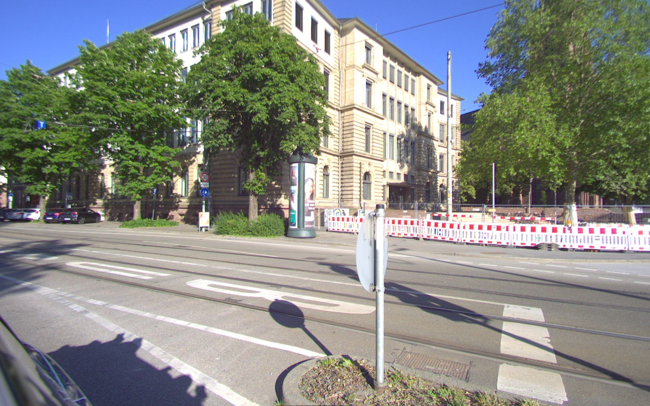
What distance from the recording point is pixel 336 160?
33358mm

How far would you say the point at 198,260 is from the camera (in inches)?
397

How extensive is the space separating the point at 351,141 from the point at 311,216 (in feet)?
52.7

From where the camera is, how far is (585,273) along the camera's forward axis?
869cm

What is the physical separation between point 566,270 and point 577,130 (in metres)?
19.9

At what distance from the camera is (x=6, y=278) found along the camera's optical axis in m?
7.18

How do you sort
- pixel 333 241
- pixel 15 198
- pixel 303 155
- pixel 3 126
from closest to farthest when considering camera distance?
1. pixel 333 241
2. pixel 303 155
3. pixel 3 126
4. pixel 15 198

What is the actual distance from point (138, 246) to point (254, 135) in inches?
327

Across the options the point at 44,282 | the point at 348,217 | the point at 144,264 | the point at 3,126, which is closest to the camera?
the point at 44,282

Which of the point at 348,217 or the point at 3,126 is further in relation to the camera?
the point at 3,126

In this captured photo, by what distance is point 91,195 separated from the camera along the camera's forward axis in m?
39.7

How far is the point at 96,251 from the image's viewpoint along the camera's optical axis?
11.8 meters

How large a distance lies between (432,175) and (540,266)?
125 ft

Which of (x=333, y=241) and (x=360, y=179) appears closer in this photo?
(x=333, y=241)

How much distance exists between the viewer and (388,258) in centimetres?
1079

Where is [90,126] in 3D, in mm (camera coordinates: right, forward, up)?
(-15010, 22096, 4801)

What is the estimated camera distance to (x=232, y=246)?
14.1 m

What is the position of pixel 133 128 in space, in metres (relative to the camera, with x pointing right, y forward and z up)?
(-14.11, 25.50, 5.39)

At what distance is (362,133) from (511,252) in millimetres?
23293

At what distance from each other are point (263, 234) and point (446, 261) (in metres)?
10.9

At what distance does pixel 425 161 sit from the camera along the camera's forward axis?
44.8 m

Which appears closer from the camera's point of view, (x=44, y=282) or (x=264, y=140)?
(x=44, y=282)

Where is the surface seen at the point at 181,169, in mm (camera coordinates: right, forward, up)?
(-13292, 32461, 3018)
